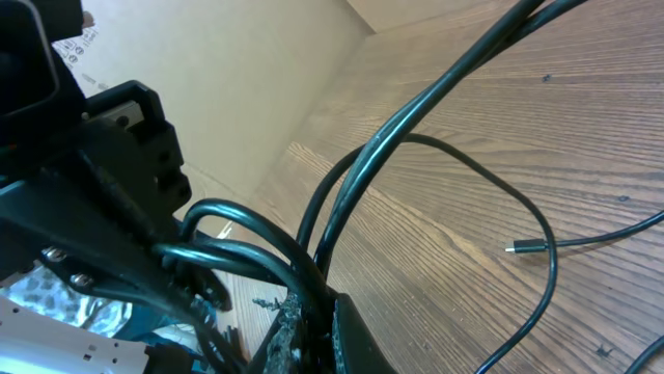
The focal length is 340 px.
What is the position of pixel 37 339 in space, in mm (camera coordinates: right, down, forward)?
(-312, 165, 358)

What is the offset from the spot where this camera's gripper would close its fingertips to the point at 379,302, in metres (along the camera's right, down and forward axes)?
(0.060, 0.106, 0.307)

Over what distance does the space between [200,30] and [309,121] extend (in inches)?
14.13

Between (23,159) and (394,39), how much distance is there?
80.9cm

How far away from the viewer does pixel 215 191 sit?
0.960 meters

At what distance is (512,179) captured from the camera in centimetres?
35.1

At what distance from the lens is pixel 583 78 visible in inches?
13.80

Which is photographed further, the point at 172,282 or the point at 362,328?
the point at 172,282

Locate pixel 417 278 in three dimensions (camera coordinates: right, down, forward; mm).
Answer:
(99, 105, 377)

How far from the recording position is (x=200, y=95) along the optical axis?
2.897 ft

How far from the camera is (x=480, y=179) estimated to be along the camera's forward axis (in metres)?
0.383

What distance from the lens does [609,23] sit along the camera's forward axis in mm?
362

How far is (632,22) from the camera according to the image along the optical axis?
34.2 cm

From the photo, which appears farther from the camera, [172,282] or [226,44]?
[226,44]

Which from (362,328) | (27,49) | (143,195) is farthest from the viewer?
(143,195)

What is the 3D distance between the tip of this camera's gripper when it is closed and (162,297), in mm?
59

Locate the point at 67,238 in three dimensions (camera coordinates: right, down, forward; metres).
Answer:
(-0.085, 0.017, 0.109)

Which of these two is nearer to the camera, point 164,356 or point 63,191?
point 63,191

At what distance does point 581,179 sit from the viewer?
0.974ft

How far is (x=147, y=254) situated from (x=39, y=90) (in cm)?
6.4

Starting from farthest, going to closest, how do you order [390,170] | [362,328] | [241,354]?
[241,354] → [390,170] → [362,328]

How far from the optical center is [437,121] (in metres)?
0.506

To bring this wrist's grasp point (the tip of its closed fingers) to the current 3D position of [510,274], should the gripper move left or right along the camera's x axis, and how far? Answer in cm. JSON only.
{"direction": "right", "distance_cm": 16.3}

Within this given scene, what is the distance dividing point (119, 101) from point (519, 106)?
0.407 metres

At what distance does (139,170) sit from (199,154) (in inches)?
33.31

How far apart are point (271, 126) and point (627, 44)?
2.584 ft

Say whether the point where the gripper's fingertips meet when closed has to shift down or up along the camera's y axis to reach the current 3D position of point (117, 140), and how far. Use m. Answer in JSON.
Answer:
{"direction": "up", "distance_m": 0.052}
